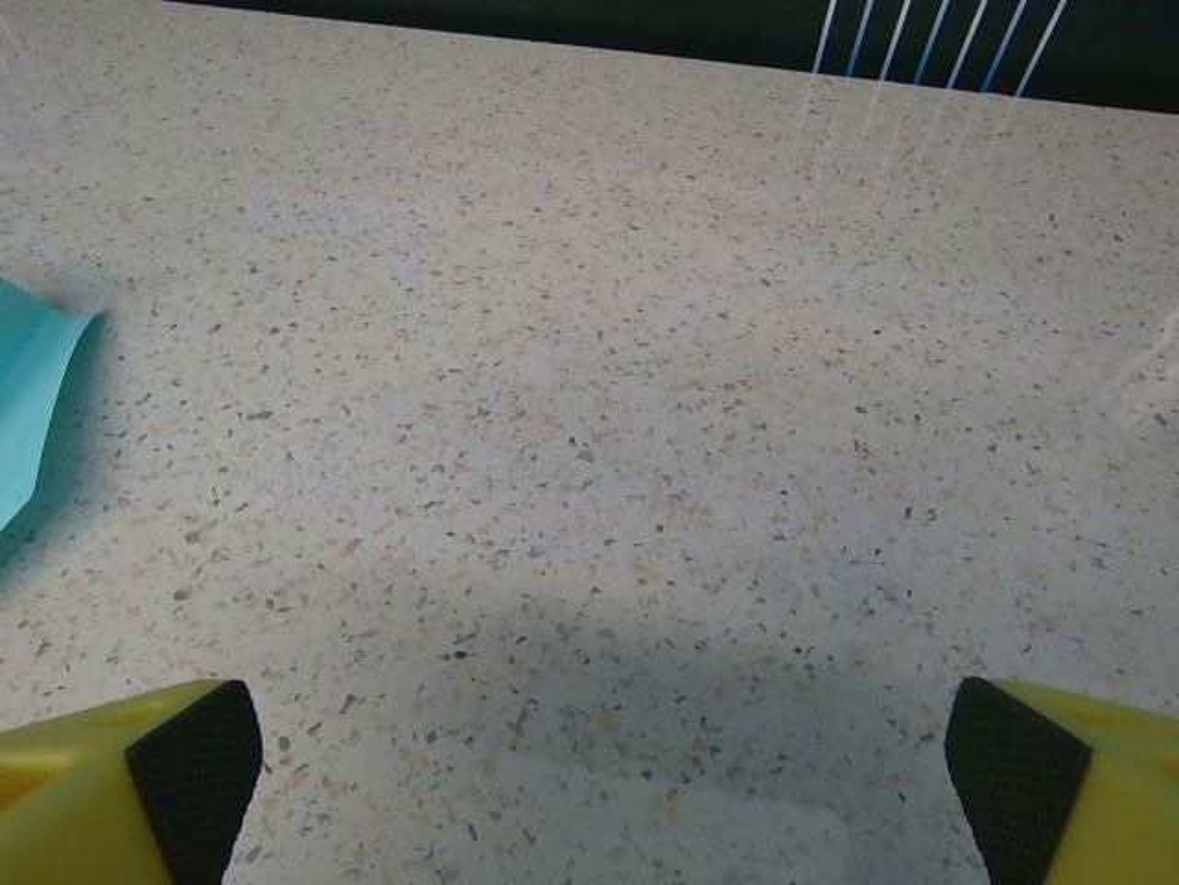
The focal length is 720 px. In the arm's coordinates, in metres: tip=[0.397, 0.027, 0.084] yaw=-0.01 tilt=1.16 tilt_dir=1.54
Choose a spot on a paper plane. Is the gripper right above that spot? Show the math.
Paper plane: pixel (34, 397)
Spot straight below the gripper: (585, 846)
Gap right in the image ~ -0.165 m
Gap up in the image ~ 0.115 m
Image right, in the arm's axes = (cos(yaw), sin(yaw)) = (cos(-0.01), sin(-0.01)) = (1.000, -0.010)
Image up, in the arm's axes = (-sin(yaw), cos(yaw)) = (0.010, 1.000)
Move = gap right * image right + gap up * image up = -0.165 * (1.000, -0.010) + 0.115 * (0.010, 1.000) = (-0.164, 0.117) m
Target = tip + move = (0.397, 0.027) + (-0.164, 0.117) = (0.233, 0.144) m
Distance to move = sqrt((-0.164)**2 + 0.117**2) = 0.201 m
Lined up (within 0.02 m)? 0.201 >= 0.02, so no
